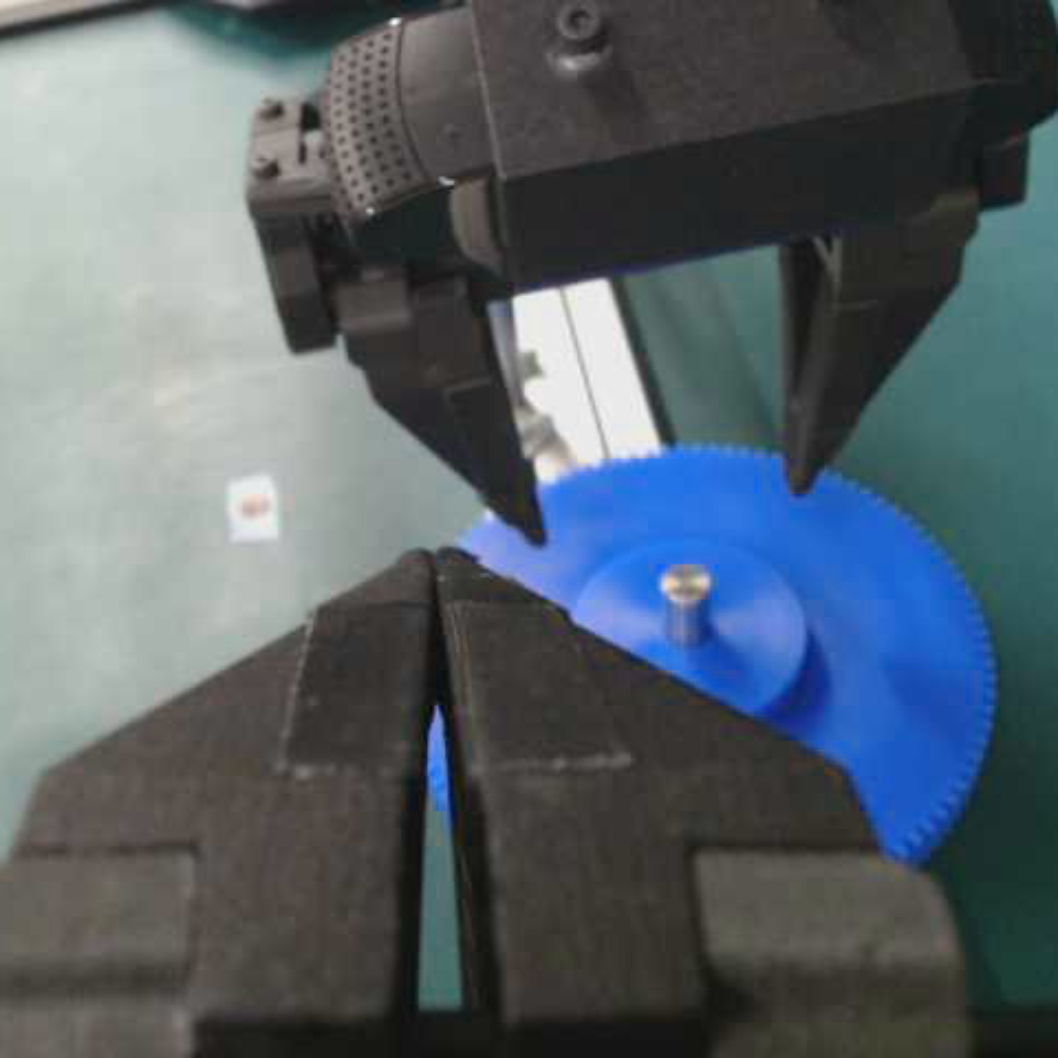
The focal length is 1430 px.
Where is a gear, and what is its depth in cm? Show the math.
Pixel: (834, 664)
Edges: (594, 468), (986, 747)
Apparent size = √((986 − 594)² + (747 − 468)²) = 481 px
Physical size ≈ 12.1 cm
Distance from the camera = focal length × physical size ÷ apparent size = 1430 × 12.1 ÷ 481 = 36.0 cm
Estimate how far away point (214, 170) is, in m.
0.580
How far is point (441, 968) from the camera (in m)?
0.345
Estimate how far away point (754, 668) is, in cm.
33.2
